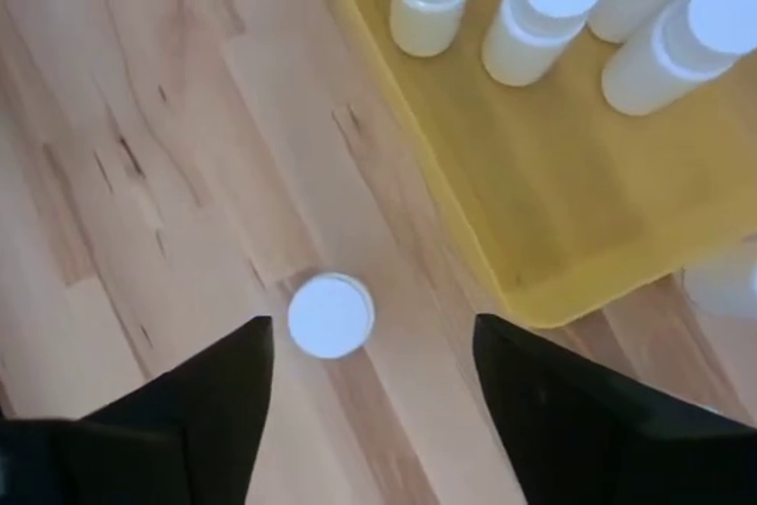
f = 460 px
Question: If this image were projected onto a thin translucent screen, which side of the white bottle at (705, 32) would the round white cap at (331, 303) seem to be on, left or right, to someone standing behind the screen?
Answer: right

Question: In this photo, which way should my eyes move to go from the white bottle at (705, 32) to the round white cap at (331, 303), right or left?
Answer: left

